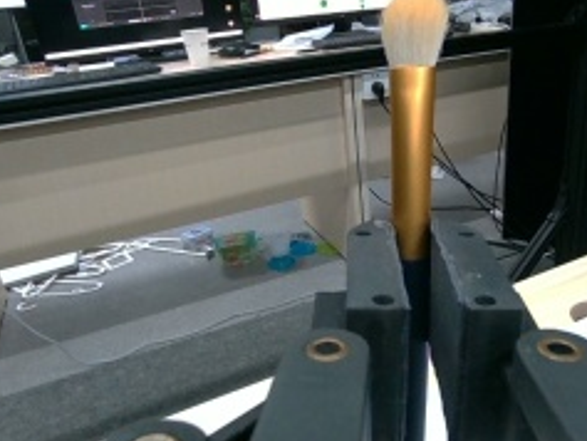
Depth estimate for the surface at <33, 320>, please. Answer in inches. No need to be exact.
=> approx. 75 inches
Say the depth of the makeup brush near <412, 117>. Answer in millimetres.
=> approx. 100 millimetres
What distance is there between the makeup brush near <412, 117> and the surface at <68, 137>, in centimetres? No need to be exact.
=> approx. 146 centimetres
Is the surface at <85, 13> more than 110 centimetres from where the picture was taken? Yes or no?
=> yes
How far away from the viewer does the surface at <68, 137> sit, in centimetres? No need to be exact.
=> approx. 143 centimetres
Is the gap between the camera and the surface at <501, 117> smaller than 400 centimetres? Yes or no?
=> yes
